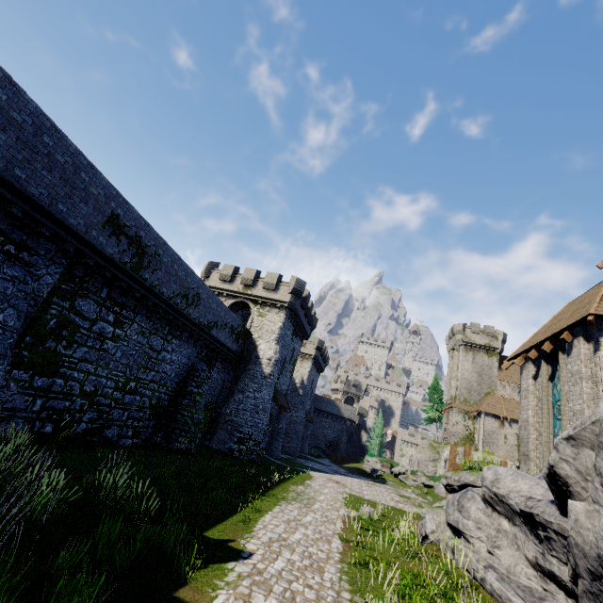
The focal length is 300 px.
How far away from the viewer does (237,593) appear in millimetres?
6219

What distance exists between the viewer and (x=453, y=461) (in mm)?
19656

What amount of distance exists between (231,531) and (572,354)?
46.6ft

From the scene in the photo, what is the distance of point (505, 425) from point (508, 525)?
42028 millimetres

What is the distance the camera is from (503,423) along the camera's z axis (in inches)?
1720

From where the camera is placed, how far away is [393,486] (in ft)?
120

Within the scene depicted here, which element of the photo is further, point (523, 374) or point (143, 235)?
point (523, 374)

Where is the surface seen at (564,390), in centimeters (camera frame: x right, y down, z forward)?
(1078, 365, 1234)

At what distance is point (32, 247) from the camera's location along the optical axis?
1041 cm

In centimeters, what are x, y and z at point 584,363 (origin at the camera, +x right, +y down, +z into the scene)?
(1059, 231, 1128)

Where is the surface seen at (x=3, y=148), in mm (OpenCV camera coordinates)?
(-8832, -4535, 8930)

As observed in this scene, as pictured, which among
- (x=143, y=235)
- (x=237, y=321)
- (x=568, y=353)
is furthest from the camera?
(x=237, y=321)

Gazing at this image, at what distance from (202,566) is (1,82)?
45.7 ft

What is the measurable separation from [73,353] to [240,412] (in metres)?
15.5

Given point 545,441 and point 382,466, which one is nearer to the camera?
point 545,441

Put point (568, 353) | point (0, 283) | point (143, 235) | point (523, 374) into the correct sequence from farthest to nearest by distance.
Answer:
point (523, 374)
point (143, 235)
point (568, 353)
point (0, 283)

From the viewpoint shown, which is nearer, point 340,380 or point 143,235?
point 143,235

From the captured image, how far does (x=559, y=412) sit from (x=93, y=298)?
2053 centimetres

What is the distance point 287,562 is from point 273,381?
19.6 meters

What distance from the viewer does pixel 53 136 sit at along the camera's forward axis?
33.1ft

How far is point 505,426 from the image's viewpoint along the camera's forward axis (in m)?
43.5

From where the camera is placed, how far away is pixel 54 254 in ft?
36.8

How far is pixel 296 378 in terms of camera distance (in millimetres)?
46938
